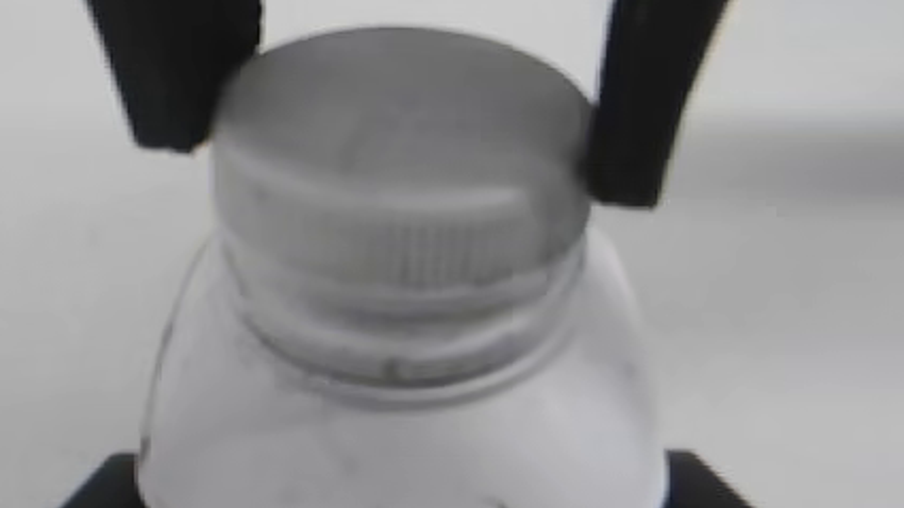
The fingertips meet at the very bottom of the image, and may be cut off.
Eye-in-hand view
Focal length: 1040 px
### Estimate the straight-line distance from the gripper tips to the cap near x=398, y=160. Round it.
0.05 m

